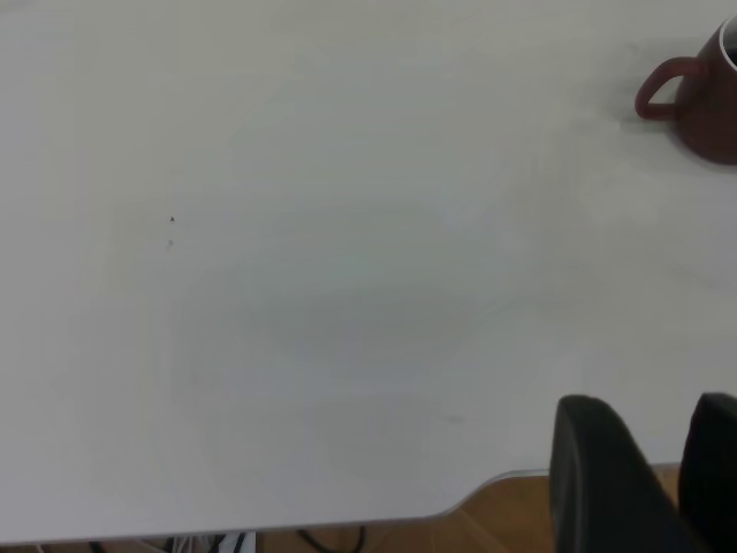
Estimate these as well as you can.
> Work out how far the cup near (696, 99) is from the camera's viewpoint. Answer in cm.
Approx. 53.7 cm
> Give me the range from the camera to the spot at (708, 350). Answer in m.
Approx. 0.495 m
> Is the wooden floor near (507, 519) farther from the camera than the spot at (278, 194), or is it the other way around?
The wooden floor near (507, 519)
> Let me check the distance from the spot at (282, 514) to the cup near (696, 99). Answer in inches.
Approx. 16.7 in
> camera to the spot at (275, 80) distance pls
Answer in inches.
Approx. 24.7 in
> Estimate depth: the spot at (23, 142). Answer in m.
Approx. 0.607 m
